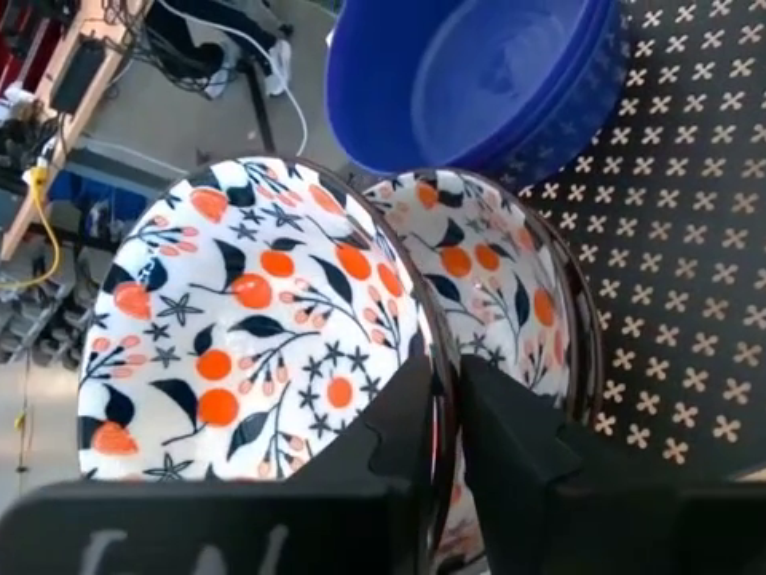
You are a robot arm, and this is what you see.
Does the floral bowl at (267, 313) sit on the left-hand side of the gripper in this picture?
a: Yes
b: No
a: Yes
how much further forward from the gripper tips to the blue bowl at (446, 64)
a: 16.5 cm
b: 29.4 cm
a: 16.5 cm
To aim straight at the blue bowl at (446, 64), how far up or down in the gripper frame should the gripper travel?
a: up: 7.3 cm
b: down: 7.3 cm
a: up: 7.3 cm
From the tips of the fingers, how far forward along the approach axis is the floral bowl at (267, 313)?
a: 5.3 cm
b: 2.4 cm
a: 5.3 cm
